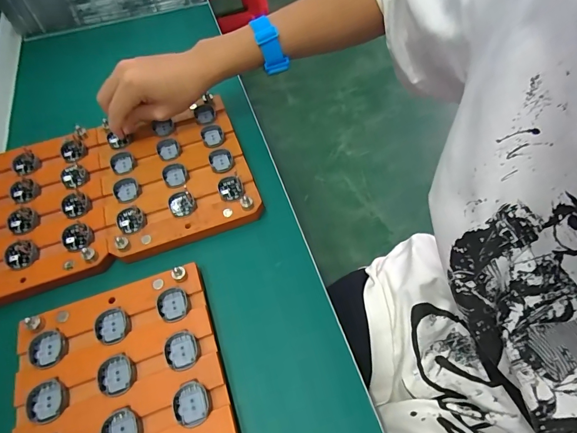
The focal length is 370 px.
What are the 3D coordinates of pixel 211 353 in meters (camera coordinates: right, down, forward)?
(-0.060, 0.107, 0.291)

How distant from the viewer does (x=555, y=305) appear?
27.5cm

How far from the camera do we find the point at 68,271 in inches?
13.35

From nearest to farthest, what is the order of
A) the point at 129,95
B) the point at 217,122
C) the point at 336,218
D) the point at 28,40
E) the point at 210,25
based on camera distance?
the point at 129,95, the point at 217,122, the point at 28,40, the point at 210,25, the point at 336,218

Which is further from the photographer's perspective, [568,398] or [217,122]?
[217,122]

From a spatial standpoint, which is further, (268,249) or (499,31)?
(268,249)

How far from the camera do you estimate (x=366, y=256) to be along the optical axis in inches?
45.48

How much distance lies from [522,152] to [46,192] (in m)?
0.443

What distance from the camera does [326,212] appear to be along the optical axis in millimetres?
1218

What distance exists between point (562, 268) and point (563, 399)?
0.097 metres

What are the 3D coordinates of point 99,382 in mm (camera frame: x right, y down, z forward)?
(-142, 125, 282)

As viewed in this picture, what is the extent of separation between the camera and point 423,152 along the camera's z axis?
1277 millimetres

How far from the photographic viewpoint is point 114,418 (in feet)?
0.877

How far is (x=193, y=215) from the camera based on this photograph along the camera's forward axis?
0.365 meters

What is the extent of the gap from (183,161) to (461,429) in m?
0.390

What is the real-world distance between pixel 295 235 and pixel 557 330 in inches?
8.94

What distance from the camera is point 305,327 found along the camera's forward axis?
31.9 cm

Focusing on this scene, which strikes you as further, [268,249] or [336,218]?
[336,218]

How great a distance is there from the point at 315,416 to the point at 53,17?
0.659 meters

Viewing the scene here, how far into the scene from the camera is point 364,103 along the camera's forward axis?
59.19 inches

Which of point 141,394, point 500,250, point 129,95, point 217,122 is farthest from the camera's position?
point 217,122

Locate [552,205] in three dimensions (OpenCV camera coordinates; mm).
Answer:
(191, -8, 259)

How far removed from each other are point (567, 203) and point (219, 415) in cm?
28.6
